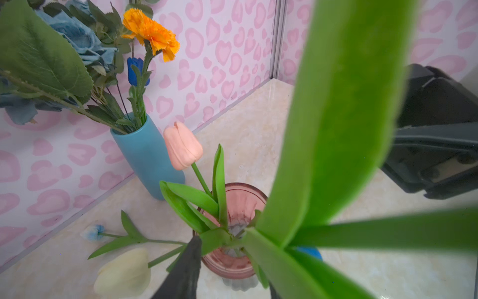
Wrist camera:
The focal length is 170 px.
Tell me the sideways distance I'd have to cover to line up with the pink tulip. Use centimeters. My estimate is 5 cm to the left.
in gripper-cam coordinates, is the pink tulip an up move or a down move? In the picture, up.
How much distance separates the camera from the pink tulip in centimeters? Somewhere near 16 cm.
